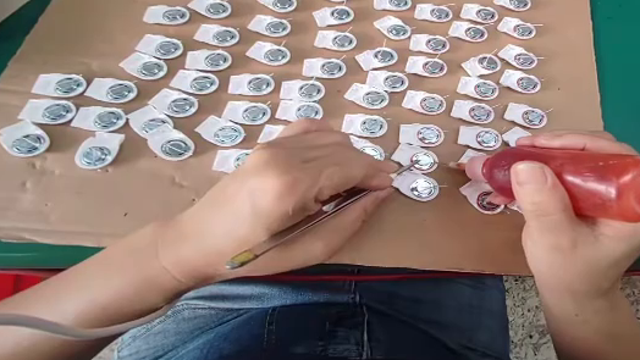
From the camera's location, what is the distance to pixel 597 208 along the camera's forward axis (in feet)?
0.494

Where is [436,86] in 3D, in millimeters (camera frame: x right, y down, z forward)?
(85, -88, 256)

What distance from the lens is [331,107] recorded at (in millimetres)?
260

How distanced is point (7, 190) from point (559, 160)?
1.008 feet

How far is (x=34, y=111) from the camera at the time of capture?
0.267 m

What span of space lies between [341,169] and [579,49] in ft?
0.813

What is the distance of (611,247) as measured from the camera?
0.168m

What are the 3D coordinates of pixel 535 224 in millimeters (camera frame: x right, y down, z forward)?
(96, 27, 168)

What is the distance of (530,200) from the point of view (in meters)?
0.161

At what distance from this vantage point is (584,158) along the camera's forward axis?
0.151 metres

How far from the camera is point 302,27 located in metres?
0.268

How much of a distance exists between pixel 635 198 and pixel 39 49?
370 millimetres

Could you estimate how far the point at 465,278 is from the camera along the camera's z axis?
42.8cm

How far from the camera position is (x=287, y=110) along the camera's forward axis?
258 millimetres

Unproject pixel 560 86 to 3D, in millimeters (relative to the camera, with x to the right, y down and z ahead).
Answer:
(183, -91, 253)
